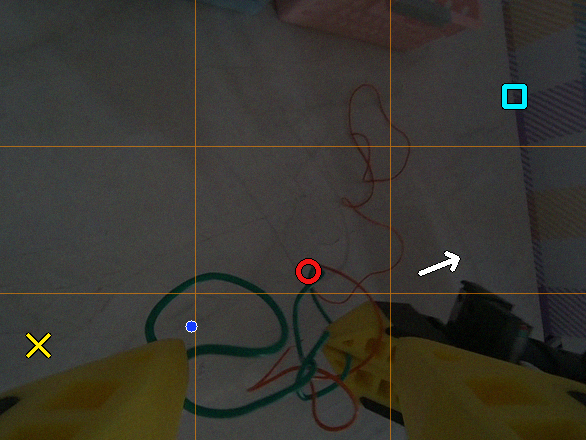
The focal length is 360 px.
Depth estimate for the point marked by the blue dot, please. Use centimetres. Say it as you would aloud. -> twenty-four centimetres
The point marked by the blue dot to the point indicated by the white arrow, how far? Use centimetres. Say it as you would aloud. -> thirty-five centimetres
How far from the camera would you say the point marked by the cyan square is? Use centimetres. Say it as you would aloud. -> sixty-six centimetres
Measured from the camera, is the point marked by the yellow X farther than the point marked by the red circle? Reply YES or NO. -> NO
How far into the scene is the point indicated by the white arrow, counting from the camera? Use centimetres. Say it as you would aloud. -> forty-five centimetres
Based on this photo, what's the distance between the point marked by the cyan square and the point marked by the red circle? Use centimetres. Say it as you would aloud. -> sixty centimetres
